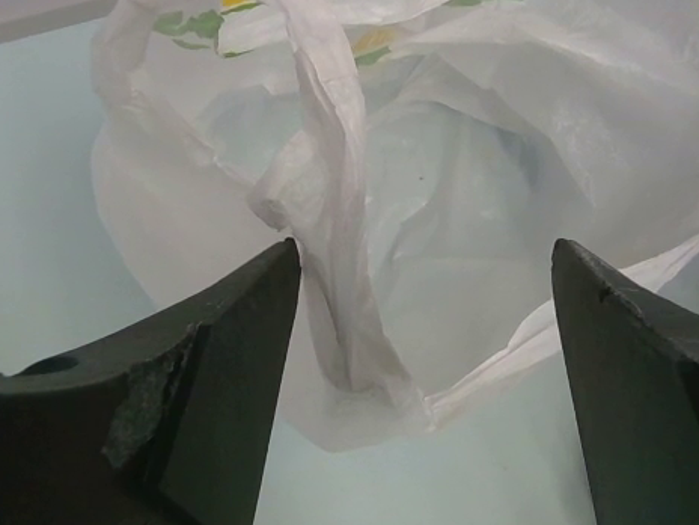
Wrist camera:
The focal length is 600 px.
distance from fingertips to the plastic bag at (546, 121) = 289 mm
